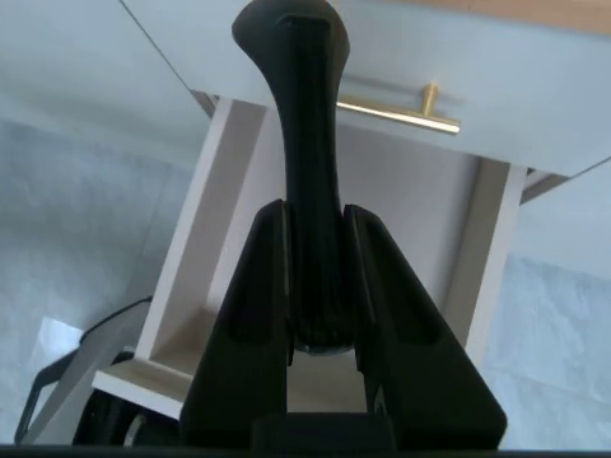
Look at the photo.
pixel (452, 28) to pixel (171, 314) dist (meters) = 0.40
pixel (163, 354) distance to camera (meters) = 0.49
pixel (203, 41) distance from viewpoint (meters) = 0.33
depth order pixel (531, 434) vs pixel (19, 365) - farther = pixel (19, 365)
pixel (462, 50) z-depth (meters) = 0.26
